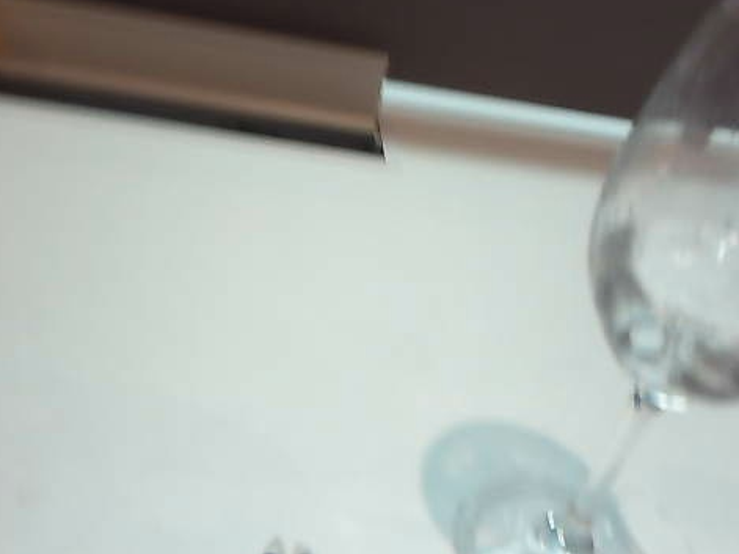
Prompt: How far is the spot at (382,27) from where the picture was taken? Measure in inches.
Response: 24.9 inches.

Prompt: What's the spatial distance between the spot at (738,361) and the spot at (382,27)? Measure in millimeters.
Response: The distance is about 521 millimeters.

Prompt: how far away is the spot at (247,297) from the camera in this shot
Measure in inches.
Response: Somewhere near 14.7 inches.

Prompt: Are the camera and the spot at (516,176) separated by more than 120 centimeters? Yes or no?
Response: No.

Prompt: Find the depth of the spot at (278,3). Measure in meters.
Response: I'd say 0.618 meters.

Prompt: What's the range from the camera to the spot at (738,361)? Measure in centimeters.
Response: Depth: 17.9 centimeters.

